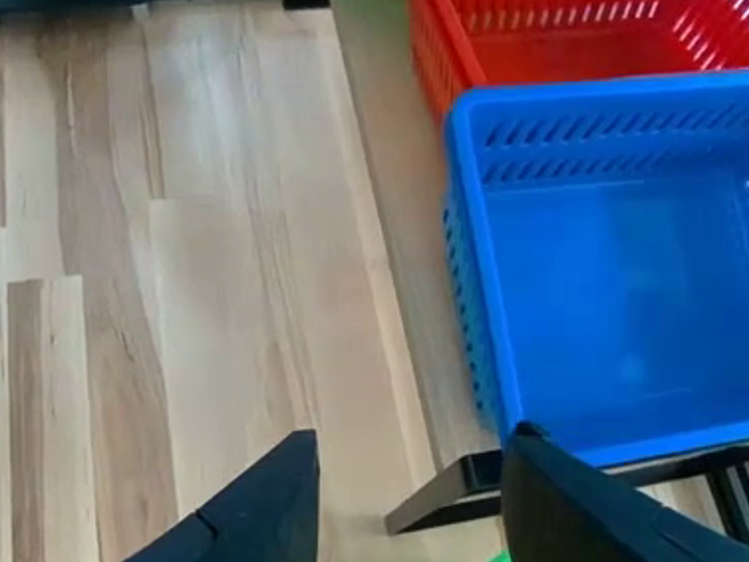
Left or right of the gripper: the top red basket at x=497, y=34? Right.
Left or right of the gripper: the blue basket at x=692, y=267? Right.
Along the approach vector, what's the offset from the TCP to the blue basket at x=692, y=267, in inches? 6.6 inches.
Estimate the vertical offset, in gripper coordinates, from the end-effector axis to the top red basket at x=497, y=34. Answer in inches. 3.6 inches up.
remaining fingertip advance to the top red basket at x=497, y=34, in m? 0.299 meters.
